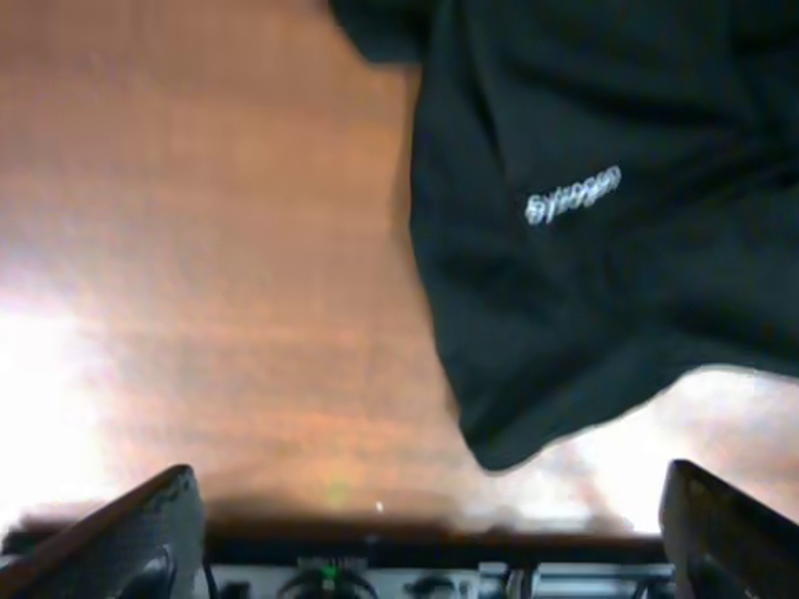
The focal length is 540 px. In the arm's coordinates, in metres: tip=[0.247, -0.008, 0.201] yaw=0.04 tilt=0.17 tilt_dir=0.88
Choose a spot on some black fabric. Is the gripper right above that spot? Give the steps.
Black fabric: at (691, 155)
Going straight down, the gripper lands at: (391, 236)
Gap right in the picture ≈ 0.157 m
Gap up in the picture ≈ 0.044 m
Picture right, in the arm's axes = (cos(yaw), sin(yaw)) = (cos(0.04), sin(0.04)) = (0.999, 0.040)
Picture up, in the arm's axes = (-sin(yaw), cos(yaw)) = (-0.040, 0.999)
Move = gap right × picture right + gap up × picture up = 0.157 × (0.999, 0.040) + 0.044 × (-0.040, 0.999) = (0.155, 0.050) m
New position = tip + move = (0.247, -0.008) + (0.155, 0.050) = (0.402, 0.042) m
Distance to move = √(0.155² + 0.050²) = 0.163 m
Lined up (within 0.02 m)? 0.163 ≥ 0.02, so no
